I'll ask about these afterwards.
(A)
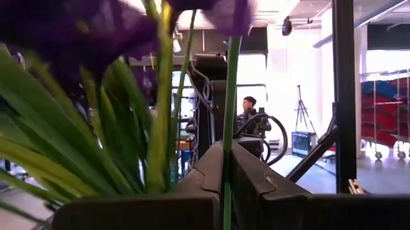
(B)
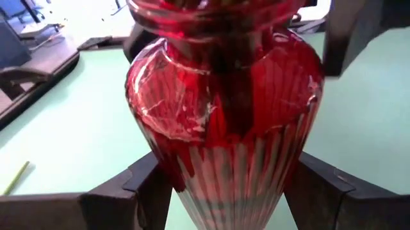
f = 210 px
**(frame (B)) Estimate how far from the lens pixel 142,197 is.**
Approximately 0.06 m.

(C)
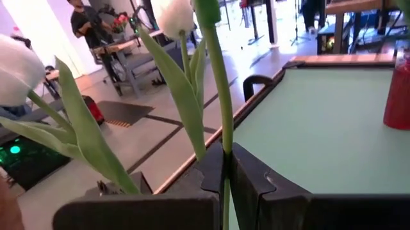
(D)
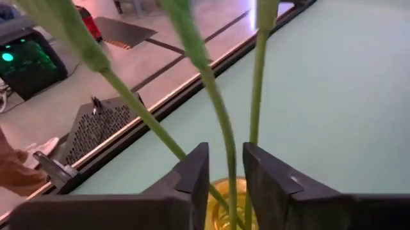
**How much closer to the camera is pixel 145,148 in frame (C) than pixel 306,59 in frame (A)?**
2.24 m.

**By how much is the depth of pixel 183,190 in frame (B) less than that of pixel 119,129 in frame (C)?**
2.46 m.

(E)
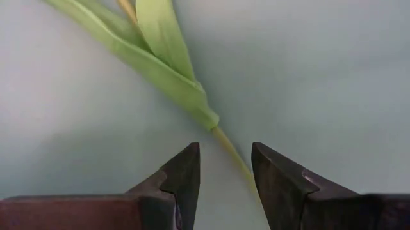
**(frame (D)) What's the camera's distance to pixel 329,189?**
Approximately 0.06 m.

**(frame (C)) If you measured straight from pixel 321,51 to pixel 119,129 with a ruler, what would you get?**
Approximately 2.53 m.

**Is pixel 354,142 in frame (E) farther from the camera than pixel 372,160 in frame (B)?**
Nope.

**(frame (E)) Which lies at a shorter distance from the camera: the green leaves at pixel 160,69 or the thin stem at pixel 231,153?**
The green leaves.

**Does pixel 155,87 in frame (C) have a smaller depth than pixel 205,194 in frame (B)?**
Nope.

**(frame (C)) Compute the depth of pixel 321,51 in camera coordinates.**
Approximately 2.31 m.

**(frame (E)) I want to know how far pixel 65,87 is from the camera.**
Approximately 0.09 m.

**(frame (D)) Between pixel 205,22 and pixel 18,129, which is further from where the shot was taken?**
Pixel 205,22.

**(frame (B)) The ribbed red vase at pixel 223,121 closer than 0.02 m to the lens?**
Nope.

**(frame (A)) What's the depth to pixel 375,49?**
Approximately 4.11 m.

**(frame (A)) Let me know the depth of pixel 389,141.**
Approximately 3.59 m.

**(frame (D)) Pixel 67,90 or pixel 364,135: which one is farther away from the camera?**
Pixel 67,90.

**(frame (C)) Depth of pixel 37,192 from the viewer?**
Approximately 1.92 m.

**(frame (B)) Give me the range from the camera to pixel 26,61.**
Approximately 2.65 m.

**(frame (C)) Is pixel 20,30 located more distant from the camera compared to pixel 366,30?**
Yep.

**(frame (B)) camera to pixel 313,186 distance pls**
Approximately 0.07 m.

